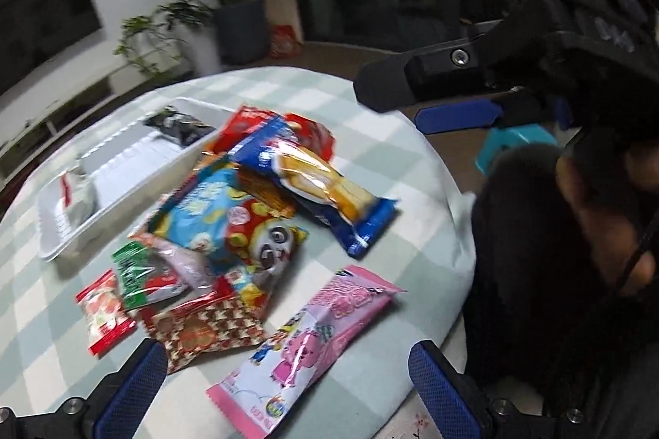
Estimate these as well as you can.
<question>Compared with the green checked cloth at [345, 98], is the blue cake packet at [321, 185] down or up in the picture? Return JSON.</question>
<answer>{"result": "down"}</answer>
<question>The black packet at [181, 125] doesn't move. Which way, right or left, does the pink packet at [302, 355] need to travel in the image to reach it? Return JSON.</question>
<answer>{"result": "left"}</answer>
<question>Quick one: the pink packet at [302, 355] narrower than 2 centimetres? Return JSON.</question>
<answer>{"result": false}</answer>
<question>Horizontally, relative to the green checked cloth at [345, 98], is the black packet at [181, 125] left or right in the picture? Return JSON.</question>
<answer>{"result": "left"}</answer>
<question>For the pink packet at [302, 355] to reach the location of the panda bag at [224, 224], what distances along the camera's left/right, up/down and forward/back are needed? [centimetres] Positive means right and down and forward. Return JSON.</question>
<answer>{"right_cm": -4.4, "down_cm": -6.9, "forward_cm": 2.1}</answer>
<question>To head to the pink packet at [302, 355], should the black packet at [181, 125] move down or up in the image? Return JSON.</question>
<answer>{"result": "down"}</answer>
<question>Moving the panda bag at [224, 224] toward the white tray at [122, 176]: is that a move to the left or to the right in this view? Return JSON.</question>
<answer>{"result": "left"}</answer>
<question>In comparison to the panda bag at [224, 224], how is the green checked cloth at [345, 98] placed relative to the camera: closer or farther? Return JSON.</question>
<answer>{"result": "farther"}</answer>
